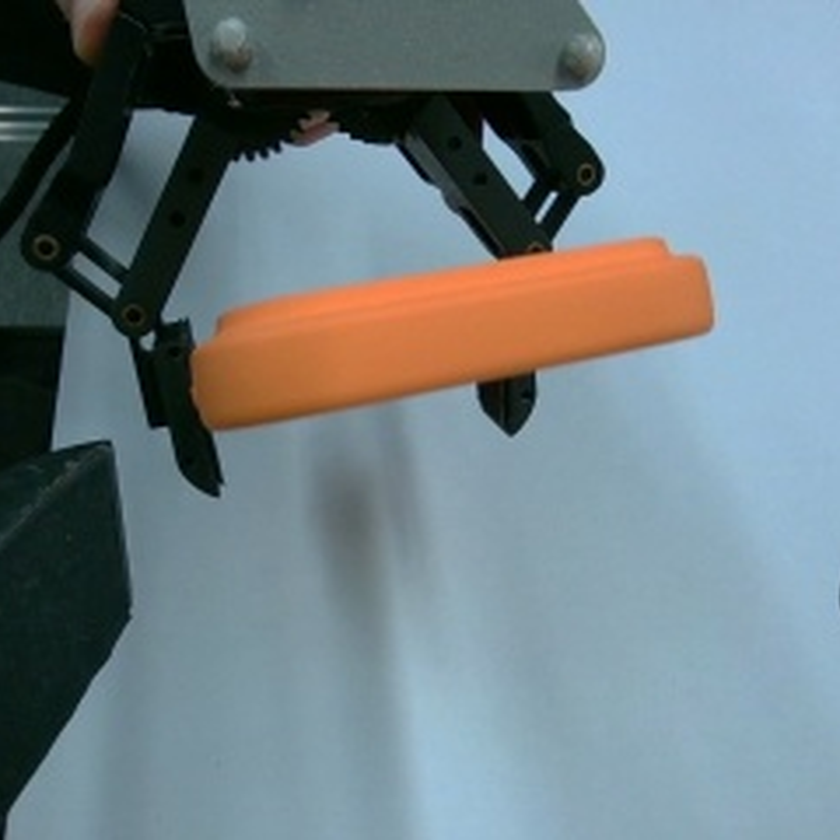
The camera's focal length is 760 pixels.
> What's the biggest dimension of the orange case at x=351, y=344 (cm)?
7.2
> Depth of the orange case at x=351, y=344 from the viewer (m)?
0.095
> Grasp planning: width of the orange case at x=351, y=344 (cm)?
1.5
